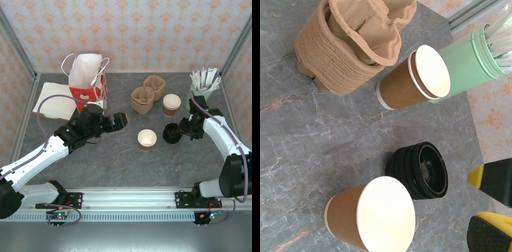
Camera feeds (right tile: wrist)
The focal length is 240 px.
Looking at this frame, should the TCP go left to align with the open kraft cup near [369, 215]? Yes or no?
no
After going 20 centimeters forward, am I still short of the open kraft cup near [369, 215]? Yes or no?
no
